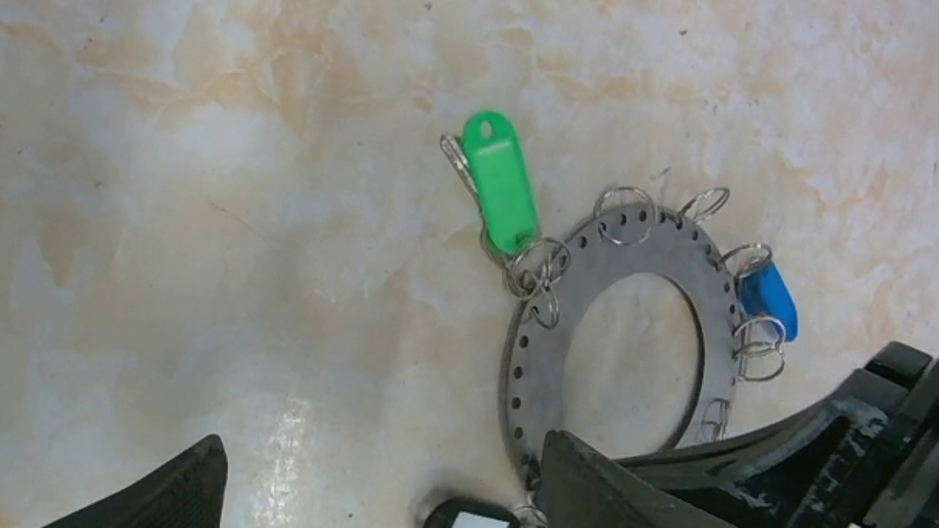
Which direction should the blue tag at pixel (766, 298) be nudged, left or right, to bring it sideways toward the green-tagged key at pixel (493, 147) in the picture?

left

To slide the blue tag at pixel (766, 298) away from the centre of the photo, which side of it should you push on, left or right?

left

